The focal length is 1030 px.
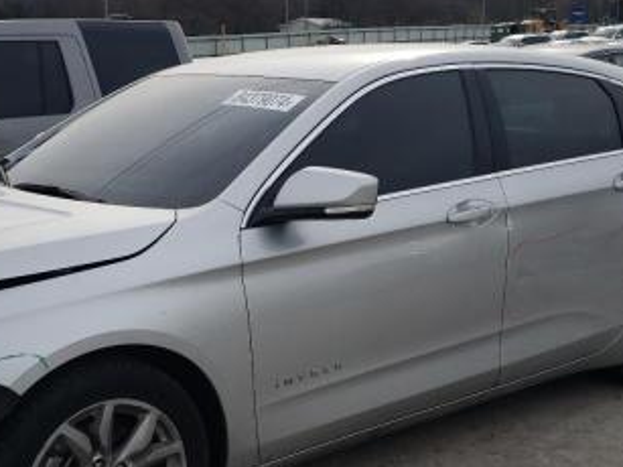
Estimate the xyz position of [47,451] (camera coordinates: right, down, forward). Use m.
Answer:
(-0.76, 0.63, 2.90)

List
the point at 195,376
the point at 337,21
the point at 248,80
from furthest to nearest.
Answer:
the point at 337,21
the point at 248,80
the point at 195,376

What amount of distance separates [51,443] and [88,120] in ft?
6.11

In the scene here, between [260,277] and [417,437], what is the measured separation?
1.47 m

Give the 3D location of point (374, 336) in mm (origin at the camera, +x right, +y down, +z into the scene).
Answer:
(222, 366, 3690)

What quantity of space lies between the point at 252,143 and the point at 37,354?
1.18 m

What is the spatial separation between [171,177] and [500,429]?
197 centimetres

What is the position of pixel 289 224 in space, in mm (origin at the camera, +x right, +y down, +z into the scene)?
(-76, -29, 3451)

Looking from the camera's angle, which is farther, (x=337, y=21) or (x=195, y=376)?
(x=337, y=21)

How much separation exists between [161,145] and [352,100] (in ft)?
2.35

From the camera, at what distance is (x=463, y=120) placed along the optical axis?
13.7 ft

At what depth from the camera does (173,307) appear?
312 centimetres

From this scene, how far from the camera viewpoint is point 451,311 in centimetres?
394

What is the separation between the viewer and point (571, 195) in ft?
14.4

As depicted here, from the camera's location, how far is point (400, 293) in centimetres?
375

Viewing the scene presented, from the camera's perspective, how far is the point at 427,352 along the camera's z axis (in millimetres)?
3896

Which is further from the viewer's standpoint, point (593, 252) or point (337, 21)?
point (337, 21)

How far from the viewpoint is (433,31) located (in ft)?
165

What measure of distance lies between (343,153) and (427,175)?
0.40m

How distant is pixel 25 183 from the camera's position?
153 inches

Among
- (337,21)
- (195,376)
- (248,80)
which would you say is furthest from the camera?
(337,21)

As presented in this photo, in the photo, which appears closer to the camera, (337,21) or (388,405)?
(388,405)

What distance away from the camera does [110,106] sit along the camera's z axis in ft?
14.6
